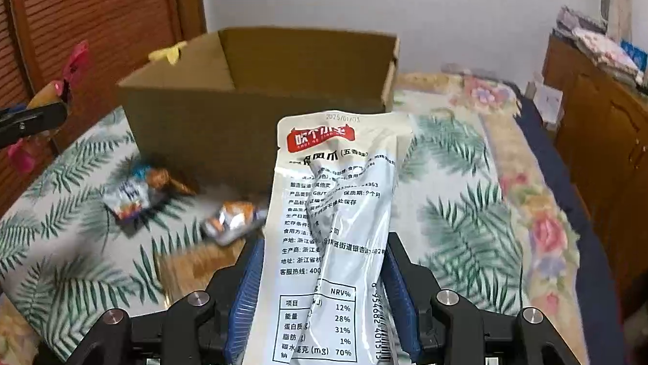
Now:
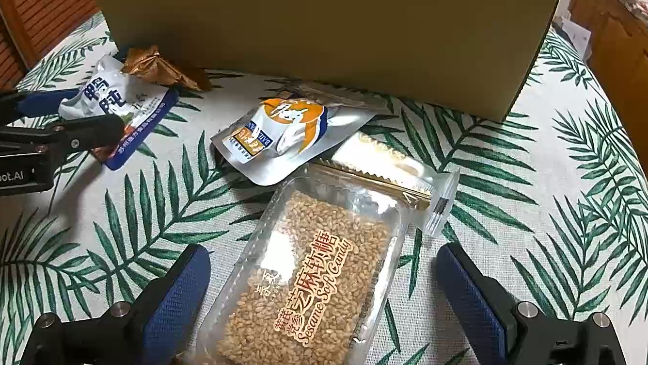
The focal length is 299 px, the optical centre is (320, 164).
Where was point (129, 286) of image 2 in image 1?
[153, 291]
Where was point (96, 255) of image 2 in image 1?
[135, 277]
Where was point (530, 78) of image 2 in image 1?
[414, 176]
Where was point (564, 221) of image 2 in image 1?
hidden
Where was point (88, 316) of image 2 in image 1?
[127, 306]
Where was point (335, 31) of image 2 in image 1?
[264, 166]
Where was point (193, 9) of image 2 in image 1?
[189, 145]
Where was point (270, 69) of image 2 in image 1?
[234, 183]
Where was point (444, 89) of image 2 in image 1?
hidden
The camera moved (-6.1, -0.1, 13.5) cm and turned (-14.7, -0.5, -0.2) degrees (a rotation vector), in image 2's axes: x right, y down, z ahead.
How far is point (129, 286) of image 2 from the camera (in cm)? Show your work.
Same point in image 1: (153, 291)
Lens distortion: too large to triangulate
Depth by eye ≈ 10.7 cm
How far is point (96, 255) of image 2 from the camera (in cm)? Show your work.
Same point in image 1: (135, 277)
Lens distortion: too large to triangulate
Depth by eye ≈ 11.4 cm
